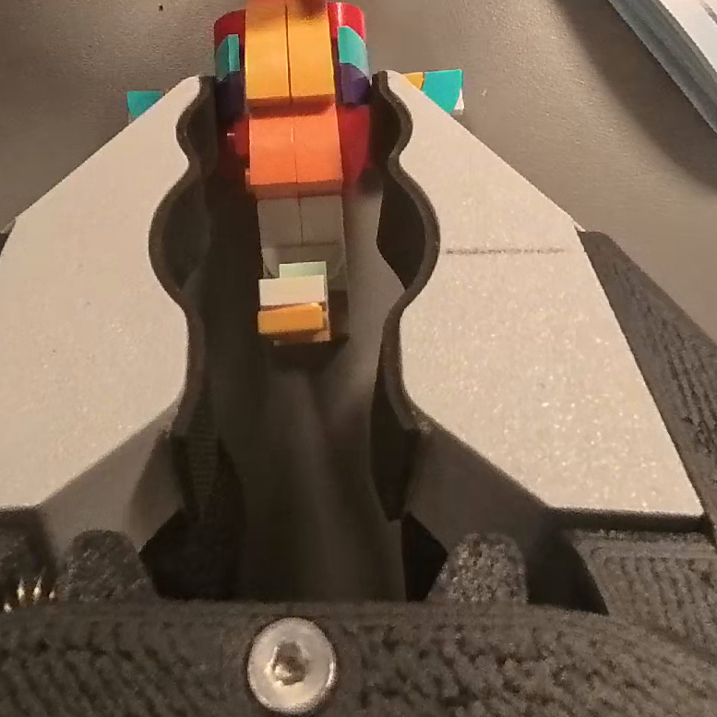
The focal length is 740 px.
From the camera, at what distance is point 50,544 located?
2.70 inches

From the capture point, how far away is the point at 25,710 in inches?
2.16

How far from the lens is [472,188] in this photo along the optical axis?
0.332 feet

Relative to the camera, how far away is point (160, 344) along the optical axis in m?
0.08

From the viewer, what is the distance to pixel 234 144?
134 millimetres

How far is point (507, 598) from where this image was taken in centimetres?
6.6

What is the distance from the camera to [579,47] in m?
0.16

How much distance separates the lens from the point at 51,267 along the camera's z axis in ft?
0.29

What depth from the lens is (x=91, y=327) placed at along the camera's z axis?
3.21 inches
